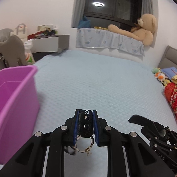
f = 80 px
- point <87, 162> z distance from camera: 19 centimeters
- point <133, 56> z distance from camera: 122 centimeters
- the black key strap at <85, 125> z distance from camera: 10 centimeters
